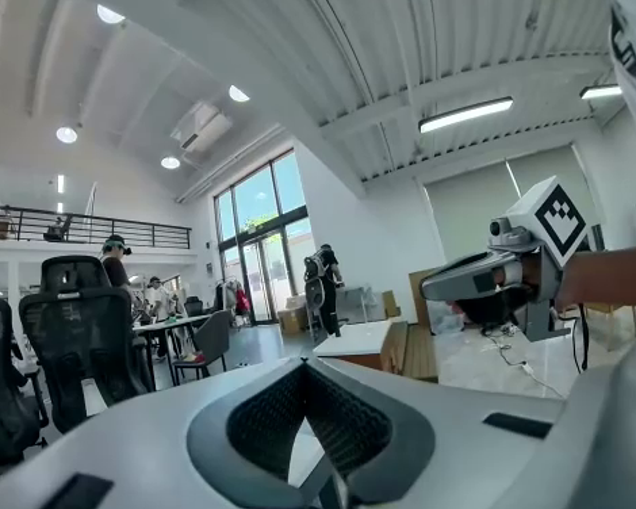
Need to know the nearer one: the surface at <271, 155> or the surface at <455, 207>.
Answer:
The surface at <455, 207>
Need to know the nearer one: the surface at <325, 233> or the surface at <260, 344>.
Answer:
The surface at <260, 344>
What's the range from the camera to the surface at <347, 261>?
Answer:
3.97 m
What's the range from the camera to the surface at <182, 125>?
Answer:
3.88 m
